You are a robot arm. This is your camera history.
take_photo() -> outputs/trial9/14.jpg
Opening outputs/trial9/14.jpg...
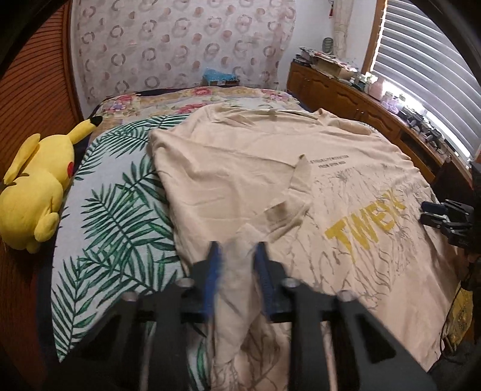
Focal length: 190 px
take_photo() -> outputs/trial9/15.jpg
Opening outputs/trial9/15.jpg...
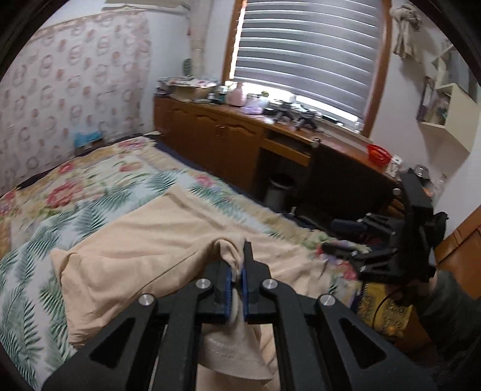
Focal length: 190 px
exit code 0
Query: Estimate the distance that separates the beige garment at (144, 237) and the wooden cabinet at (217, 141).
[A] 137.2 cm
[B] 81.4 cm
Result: [A]
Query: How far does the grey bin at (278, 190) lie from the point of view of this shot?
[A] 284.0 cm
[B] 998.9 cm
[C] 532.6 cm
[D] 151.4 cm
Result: [D]
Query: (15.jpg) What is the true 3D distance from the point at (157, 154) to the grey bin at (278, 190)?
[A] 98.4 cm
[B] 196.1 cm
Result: [A]
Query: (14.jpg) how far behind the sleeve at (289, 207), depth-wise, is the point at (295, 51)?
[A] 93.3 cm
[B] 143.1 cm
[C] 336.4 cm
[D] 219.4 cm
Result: [B]
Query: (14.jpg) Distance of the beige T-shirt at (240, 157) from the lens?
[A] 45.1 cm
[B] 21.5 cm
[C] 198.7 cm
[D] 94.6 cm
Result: [B]
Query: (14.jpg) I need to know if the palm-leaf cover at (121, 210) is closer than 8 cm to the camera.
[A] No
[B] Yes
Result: [A]
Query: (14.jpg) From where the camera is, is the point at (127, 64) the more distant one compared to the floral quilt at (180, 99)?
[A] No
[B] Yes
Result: [B]
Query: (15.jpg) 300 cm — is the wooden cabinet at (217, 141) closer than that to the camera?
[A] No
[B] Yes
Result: [B]
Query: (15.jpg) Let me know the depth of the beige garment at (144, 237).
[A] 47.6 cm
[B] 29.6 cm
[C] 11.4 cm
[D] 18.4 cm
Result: [B]
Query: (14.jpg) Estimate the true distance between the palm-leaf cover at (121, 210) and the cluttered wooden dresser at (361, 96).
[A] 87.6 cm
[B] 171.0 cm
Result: [B]
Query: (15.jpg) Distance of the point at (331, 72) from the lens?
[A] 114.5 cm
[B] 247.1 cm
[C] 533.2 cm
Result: [A]
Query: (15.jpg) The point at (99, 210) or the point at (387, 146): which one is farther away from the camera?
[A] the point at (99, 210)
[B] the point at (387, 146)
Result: [B]
